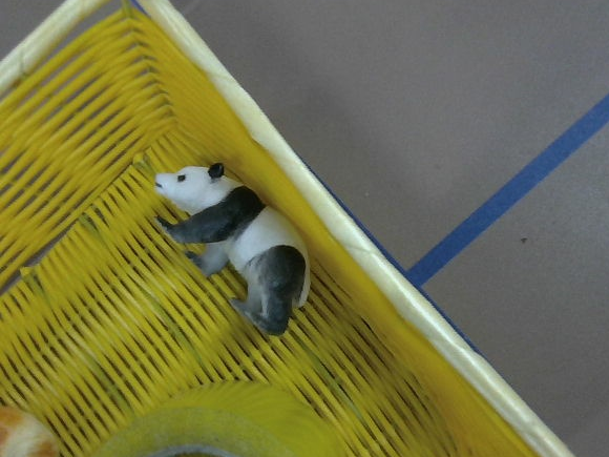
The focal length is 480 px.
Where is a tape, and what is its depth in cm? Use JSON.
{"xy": [248, 422], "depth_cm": 18.9}
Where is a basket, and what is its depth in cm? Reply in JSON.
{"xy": [116, 327], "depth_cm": 24.5}
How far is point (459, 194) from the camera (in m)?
0.24
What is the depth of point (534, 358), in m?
0.23
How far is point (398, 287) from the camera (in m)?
0.17
